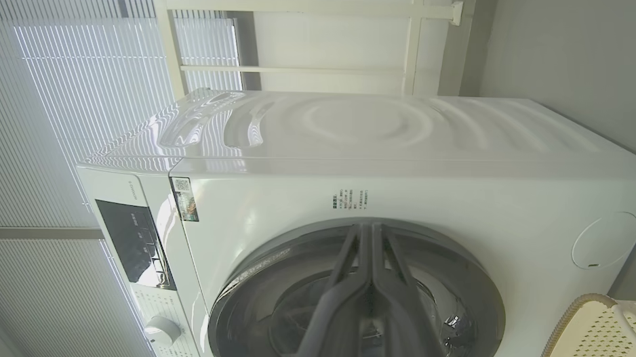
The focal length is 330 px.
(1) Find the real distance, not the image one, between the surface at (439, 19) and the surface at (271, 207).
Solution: approx. 114.5 cm
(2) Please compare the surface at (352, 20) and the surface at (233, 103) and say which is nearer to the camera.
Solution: the surface at (233, 103)
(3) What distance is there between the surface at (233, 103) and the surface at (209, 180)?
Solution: approx. 33.3 cm
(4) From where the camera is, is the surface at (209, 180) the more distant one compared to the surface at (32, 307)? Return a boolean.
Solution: false
